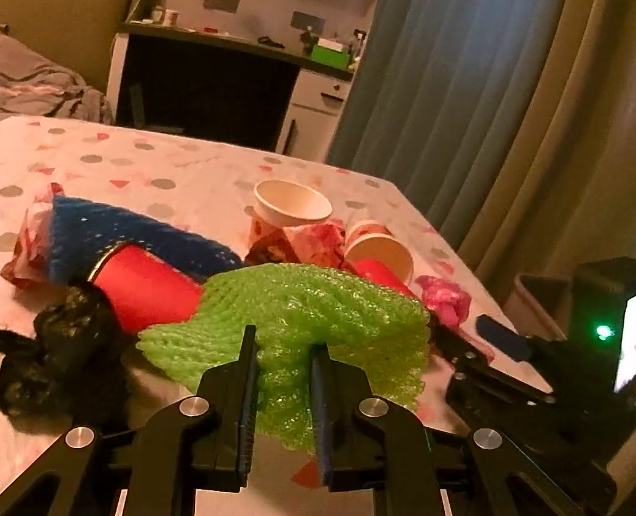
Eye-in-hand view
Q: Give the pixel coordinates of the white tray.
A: No white tray in view, so I can't say.
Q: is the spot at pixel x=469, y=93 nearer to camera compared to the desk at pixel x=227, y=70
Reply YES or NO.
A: YES.
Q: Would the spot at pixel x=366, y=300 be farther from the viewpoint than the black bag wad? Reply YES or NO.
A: NO.
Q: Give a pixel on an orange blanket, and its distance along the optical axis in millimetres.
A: No orange blanket in view, so I can't say.
